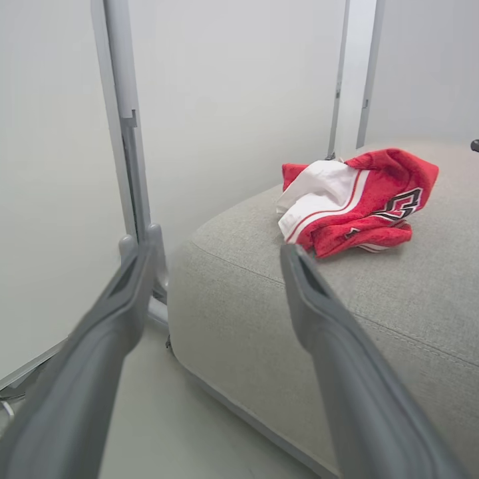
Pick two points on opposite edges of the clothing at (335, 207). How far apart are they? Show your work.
Physical size ≈ 17.3 cm
Opposite edges: (283, 215), (429, 193)
Apparent size = sqrt((429 - 283)^2 + (215 - 193)^2) = 148 px
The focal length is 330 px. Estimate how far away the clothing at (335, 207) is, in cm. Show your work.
Depth = focal length * physical size / apparent size = 330 * 17.3 / 148 = 38.6 cm
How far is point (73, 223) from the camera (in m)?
0.622
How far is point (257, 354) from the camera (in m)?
0.415
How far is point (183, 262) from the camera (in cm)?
50.3
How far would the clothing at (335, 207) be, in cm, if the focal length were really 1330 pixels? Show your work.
Depth = focal length * physical size / apparent size = 1330 * 17.3 / 148 = 155.5 cm
